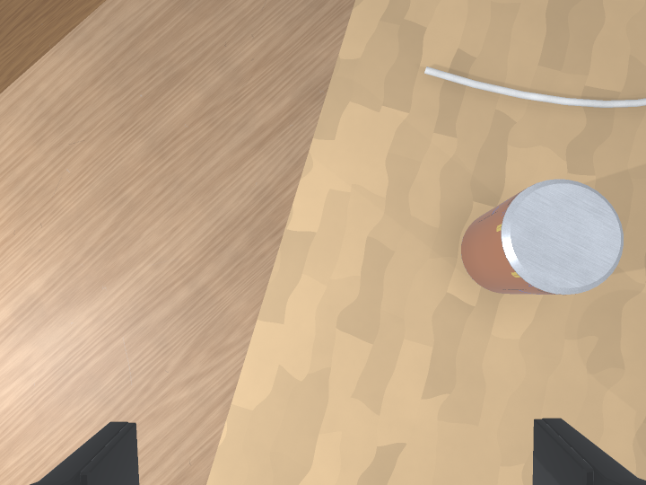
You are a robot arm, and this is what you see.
Input: How far should the end effector advance along its axis to be level with the spot at (267, 166)?
Output: Approximately 284 mm.
Input: What is the current distance between the fingertips and the can at (545, 241)?
Output: Approximately 204 mm.
Input: Nearer to the end effector: the spot at (516, 315) or the spot at (64, 342)?
Output: The spot at (516, 315).
Input: Relative to the hand, does the spot at (267, 166) fall on the left or right?
Output: Left.
